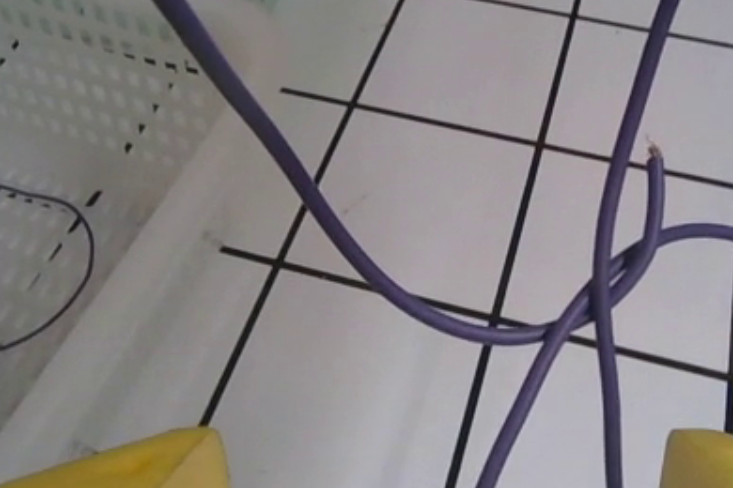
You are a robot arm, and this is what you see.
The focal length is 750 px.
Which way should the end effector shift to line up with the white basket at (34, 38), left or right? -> Left.
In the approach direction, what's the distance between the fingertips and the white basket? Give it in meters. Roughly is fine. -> 0.26 meters.
